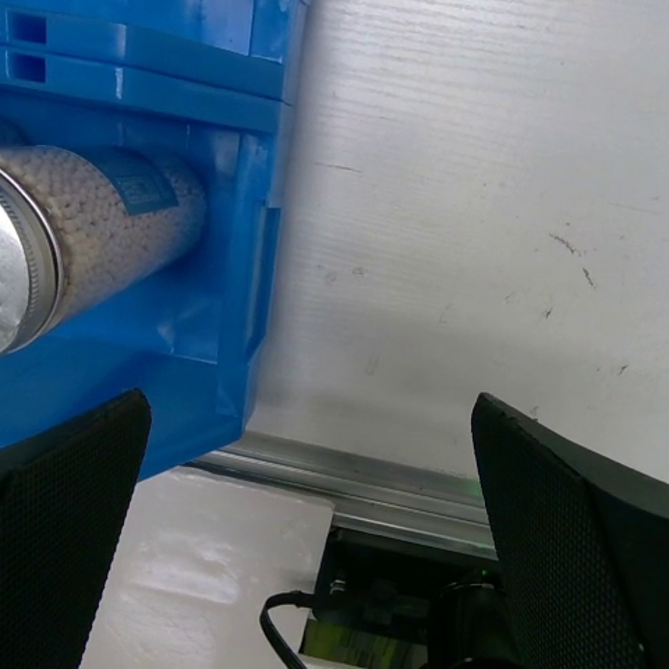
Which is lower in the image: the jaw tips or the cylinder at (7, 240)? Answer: the jaw tips
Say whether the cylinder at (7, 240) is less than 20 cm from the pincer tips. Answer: yes
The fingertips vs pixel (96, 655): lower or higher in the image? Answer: higher
